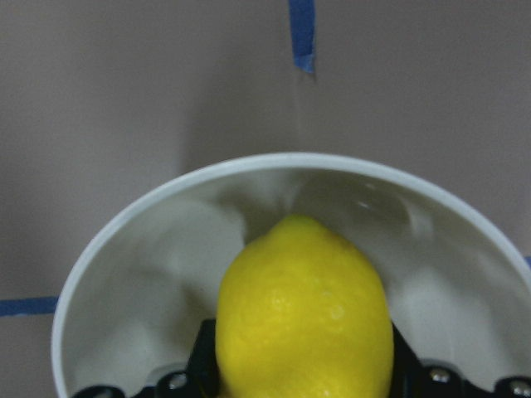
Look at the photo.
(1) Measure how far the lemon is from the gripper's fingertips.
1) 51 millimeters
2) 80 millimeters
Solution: 1) 51 millimeters
